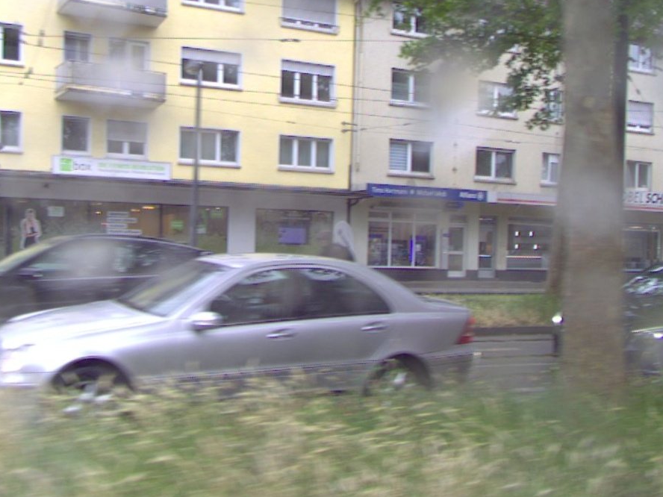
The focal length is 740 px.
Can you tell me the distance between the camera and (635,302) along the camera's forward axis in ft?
16.8

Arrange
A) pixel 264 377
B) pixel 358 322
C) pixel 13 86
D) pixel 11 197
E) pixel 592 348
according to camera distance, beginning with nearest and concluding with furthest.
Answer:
pixel 592 348 → pixel 264 377 → pixel 358 322 → pixel 13 86 → pixel 11 197

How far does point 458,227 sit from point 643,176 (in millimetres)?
11477

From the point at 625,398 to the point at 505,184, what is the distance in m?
29.0

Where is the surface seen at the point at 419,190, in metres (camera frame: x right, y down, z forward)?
(3.43, -2.23, 30.28)

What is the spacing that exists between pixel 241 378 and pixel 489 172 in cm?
2916

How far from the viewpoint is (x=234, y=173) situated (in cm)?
2720

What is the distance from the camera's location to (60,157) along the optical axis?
22.7m

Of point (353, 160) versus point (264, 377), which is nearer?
point (264, 377)

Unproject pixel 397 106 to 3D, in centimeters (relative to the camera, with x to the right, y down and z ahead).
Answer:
(264, -559, 3091)

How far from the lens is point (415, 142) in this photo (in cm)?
3164

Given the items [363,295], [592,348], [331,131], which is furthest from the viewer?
[331,131]

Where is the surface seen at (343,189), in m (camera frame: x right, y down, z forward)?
(0.38, -2.15, 27.93)

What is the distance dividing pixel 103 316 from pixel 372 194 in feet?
82.4

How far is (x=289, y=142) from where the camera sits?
28.5 metres

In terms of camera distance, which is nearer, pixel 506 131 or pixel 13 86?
pixel 13 86

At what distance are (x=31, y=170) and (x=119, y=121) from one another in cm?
401

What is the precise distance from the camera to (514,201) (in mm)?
34158

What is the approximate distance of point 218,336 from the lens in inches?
224

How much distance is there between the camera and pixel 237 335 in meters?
5.75

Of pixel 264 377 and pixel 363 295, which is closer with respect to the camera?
pixel 264 377

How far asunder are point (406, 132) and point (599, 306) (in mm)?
26437

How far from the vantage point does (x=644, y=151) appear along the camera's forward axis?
3835 centimetres
